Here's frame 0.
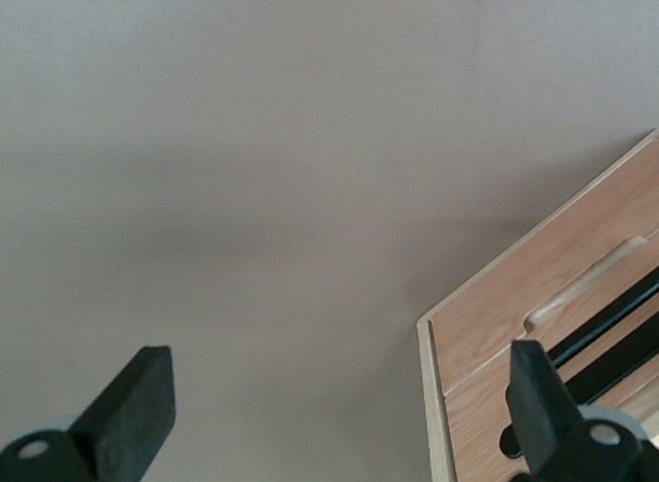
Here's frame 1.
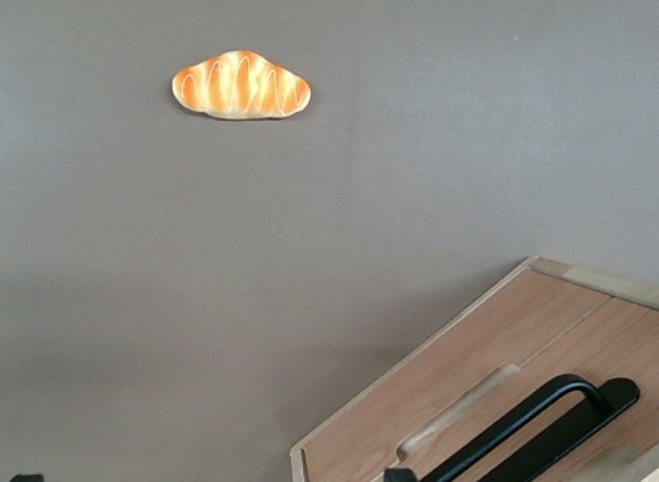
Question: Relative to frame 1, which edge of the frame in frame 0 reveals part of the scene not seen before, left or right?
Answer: left

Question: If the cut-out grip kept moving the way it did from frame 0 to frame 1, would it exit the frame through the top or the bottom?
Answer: the bottom

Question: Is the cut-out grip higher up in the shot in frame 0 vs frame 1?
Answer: yes

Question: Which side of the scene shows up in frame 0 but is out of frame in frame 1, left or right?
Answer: left

